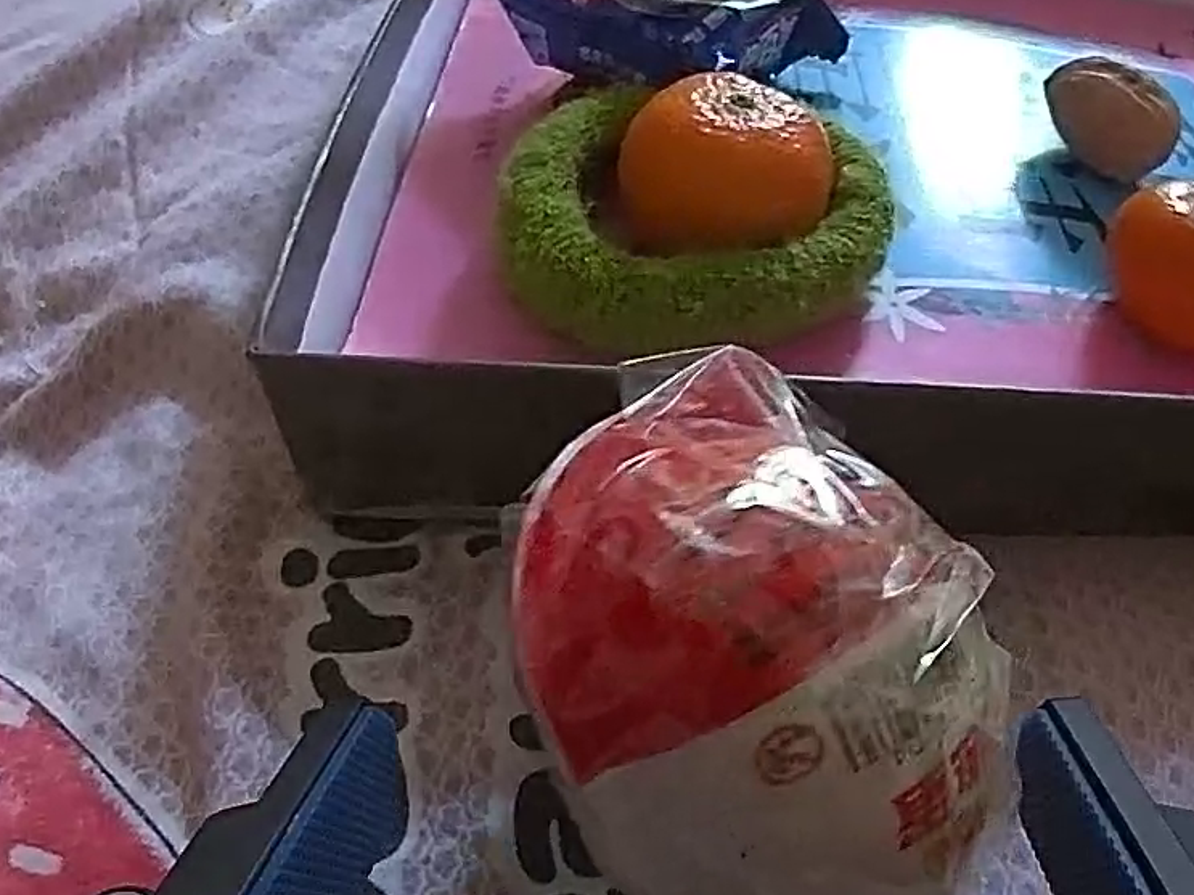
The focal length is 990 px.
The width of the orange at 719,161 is 0.040 meters.
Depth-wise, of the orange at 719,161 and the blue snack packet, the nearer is the orange.
